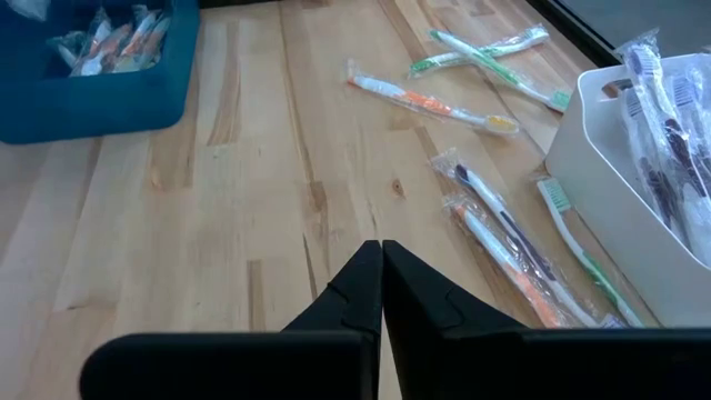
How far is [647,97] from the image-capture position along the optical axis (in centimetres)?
25.0

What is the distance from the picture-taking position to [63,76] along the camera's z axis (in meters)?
0.398

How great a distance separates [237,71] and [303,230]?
0.232m

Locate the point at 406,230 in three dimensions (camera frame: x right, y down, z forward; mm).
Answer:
(40, 26, 279)

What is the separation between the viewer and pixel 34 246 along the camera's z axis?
272mm

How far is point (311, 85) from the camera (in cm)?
39.4

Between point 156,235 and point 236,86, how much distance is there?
0.626 ft

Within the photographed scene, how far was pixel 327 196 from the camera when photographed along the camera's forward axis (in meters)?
0.300

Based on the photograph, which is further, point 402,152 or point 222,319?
point 402,152

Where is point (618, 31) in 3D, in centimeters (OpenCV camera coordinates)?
(31.7, -19.8, 42.8)

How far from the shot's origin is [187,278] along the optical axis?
25.6cm

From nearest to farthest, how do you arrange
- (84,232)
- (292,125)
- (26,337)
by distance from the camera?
(26,337) < (84,232) < (292,125)

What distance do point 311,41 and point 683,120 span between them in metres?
0.373

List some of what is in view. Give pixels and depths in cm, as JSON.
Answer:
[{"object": "white bin", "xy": [623, 211], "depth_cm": 24.1}]

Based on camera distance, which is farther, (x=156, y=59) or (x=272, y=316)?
(x=156, y=59)

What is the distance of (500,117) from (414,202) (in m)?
0.141

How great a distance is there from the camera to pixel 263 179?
312 mm

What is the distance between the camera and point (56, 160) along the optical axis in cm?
32.7
